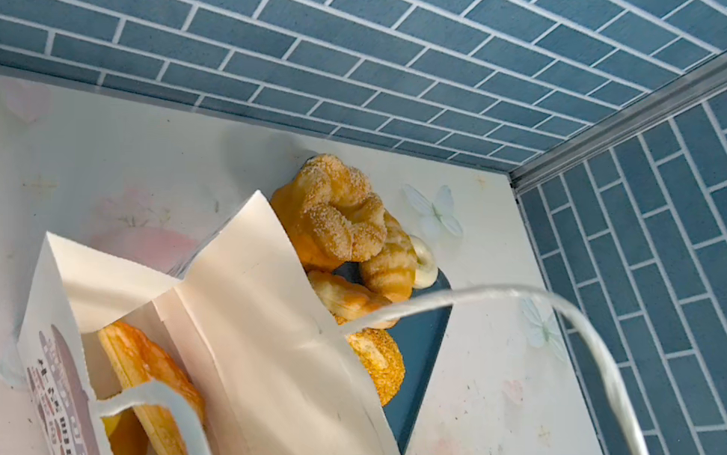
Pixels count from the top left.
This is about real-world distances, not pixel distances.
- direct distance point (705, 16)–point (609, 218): 0.305 m.
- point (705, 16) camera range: 0.755 m.
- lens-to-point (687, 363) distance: 0.878 m.
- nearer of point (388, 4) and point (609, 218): Point (388, 4).
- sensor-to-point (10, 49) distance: 0.463 m.
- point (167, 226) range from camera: 0.527 m.
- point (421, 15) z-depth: 0.604 m.
